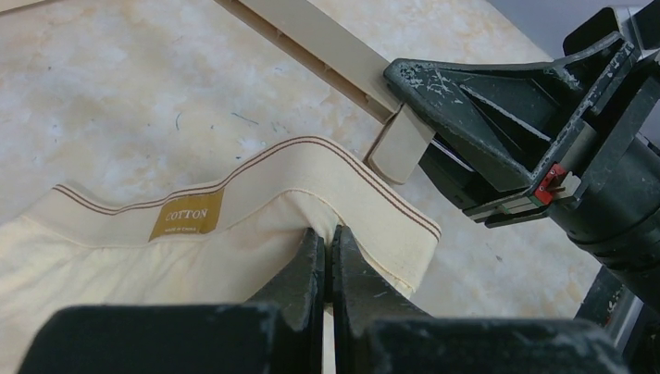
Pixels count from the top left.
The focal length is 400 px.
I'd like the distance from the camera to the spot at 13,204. 272 mm
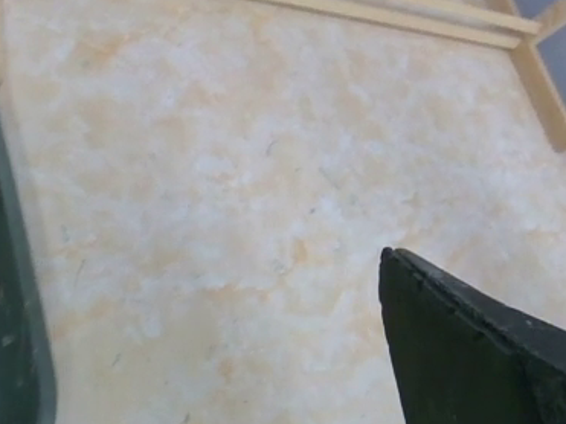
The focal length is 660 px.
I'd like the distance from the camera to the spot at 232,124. 505 mm
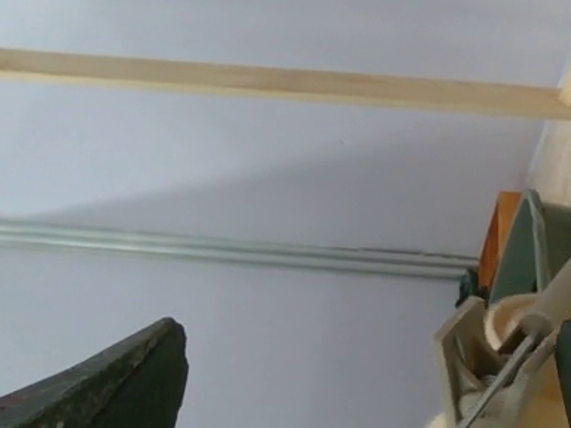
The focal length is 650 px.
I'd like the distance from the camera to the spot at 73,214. 1085 mm
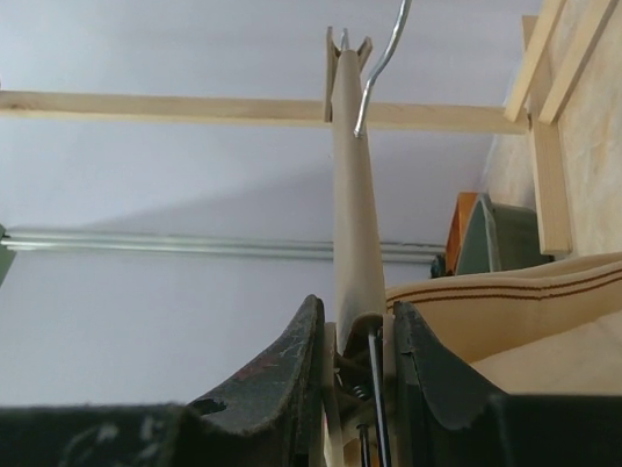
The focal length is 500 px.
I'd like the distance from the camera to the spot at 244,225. 1002 mm
